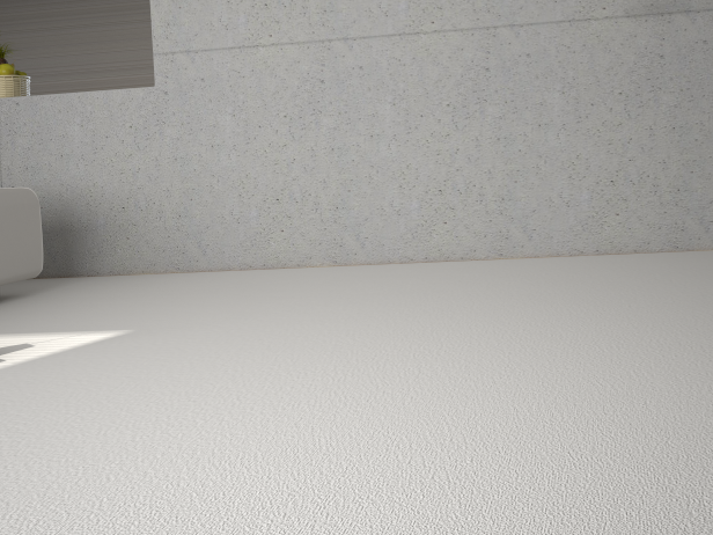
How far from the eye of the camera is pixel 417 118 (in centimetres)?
524

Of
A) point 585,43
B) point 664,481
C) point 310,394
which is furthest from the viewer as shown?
point 585,43

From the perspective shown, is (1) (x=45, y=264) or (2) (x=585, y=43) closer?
(2) (x=585, y=43)

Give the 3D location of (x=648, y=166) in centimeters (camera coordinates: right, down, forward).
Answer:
(146, -50, 500)

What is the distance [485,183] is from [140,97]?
194cm

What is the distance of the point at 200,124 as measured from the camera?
5521 mm

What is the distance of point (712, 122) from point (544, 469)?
3462mm

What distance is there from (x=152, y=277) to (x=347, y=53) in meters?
1.56

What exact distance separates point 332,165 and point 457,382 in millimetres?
2878

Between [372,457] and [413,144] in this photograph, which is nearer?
[372,457]

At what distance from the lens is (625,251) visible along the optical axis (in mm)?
5082

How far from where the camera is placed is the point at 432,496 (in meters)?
1.83

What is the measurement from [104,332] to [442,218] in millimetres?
2032

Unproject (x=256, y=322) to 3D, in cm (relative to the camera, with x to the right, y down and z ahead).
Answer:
(-36, 19, 382)

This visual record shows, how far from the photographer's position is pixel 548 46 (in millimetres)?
5035

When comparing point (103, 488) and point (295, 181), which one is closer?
point (103, 488)

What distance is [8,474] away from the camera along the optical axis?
85.9 inches

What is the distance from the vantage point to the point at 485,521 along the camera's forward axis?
1697 millimetres

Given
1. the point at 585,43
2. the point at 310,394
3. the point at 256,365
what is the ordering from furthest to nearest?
1. the point at 585,43
2. the point at 256,365
3. the point at 310,394

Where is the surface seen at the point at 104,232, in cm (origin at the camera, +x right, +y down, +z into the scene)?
(-137, -20, 573)

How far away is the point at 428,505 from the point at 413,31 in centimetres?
376

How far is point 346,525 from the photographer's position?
1.74 meters

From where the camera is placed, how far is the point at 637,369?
2.63m
